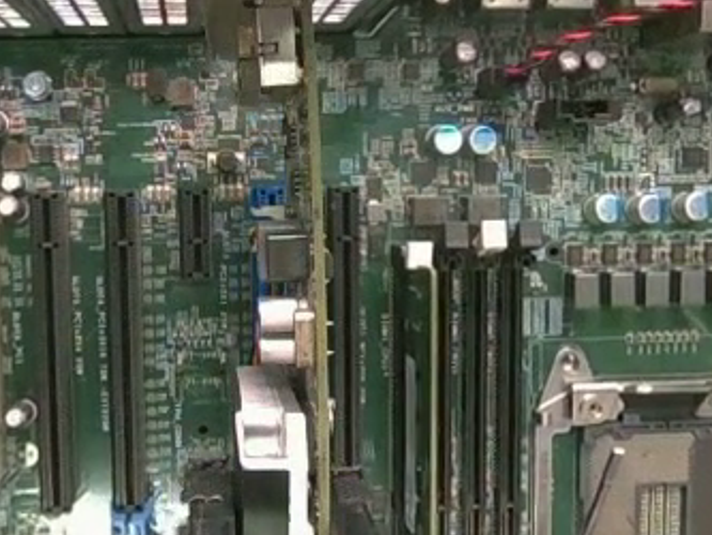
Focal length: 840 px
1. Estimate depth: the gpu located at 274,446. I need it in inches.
5.4 inches.
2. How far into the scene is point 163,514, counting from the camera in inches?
9.5 inches.
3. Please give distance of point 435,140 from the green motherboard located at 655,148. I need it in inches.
2.7 inches.
